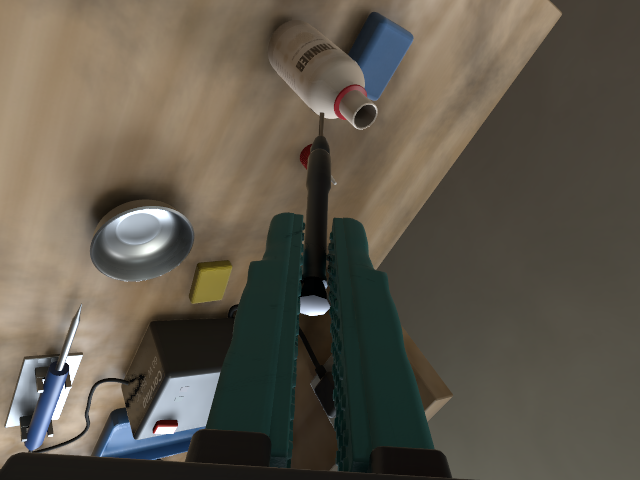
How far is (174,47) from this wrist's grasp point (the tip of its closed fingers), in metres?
0.211

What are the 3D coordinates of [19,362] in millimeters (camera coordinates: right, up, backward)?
(-278, -113, -429)

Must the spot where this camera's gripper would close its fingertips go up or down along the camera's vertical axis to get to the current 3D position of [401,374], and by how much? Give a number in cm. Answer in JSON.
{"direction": "down", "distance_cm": 2.8}

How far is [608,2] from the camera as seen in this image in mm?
1354

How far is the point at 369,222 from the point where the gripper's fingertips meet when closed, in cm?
38.0

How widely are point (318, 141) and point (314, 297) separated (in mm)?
85

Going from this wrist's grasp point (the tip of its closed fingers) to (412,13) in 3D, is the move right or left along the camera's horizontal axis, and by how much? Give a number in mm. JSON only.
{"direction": "right", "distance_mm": 77}

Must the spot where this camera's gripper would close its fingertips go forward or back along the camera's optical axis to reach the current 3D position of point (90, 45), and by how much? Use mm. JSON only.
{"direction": "forward", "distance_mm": 115}

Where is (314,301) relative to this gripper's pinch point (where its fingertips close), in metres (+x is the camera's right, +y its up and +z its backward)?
(0.000, -0.021, 0.019)

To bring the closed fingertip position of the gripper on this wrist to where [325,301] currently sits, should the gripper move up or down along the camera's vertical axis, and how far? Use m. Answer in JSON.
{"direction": "down", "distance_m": 0.021}

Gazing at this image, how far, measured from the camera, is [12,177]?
0.314m

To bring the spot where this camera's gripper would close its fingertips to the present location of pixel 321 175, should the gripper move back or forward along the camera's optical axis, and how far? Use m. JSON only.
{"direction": "forward", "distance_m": 0.021}

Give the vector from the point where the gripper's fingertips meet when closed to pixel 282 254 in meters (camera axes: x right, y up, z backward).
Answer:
(-0.009, -0.005, 0.035)

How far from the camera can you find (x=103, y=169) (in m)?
0.342

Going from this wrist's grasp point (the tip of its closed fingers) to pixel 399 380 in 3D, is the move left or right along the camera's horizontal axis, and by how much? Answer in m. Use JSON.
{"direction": "right", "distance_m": 0.017}

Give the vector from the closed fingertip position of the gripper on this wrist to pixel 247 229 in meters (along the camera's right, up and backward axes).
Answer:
(-0.070, 0.009, -0.286)

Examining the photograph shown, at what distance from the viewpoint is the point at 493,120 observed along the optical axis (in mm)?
1600

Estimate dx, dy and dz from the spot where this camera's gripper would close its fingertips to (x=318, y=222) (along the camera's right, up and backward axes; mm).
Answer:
(1, 5, -4)
